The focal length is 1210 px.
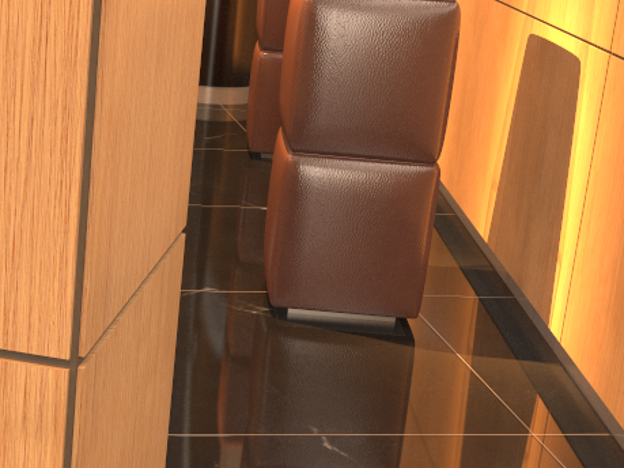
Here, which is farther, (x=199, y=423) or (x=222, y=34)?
(x=222, y=34)

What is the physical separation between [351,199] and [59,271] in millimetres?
2729

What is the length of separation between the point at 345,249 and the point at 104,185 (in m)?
2.75

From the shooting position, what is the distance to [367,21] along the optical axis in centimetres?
347

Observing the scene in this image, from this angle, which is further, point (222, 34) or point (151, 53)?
point (222, 34)

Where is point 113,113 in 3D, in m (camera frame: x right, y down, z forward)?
(-0.15, -0.09, 0.92)

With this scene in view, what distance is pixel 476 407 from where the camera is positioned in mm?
3274

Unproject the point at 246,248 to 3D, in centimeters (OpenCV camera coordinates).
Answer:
(-24, 5, 437)

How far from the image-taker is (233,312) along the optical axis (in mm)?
3732

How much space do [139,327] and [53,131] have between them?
0.30 meters

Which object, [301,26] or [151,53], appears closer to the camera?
[151,53]

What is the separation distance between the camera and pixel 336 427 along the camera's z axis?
305 centimetres

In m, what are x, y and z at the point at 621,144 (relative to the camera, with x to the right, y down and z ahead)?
(0.78, -0.23, 3.14)

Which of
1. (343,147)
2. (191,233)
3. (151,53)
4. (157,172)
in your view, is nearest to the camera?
(151,53)

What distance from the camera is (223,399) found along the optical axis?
10.2ft

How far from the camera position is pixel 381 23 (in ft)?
11.4

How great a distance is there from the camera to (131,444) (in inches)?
46.2

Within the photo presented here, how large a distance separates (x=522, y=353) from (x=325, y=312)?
0.60m

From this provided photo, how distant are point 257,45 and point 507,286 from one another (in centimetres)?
211

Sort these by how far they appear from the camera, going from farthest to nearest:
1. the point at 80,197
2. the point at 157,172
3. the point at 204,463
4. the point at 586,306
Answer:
the point at 586,306
the point at 204,463
the point at 157,172
the point at 80,197

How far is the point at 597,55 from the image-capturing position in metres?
3.38

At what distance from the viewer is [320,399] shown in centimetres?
320

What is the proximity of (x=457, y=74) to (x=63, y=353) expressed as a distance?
14.1 feet
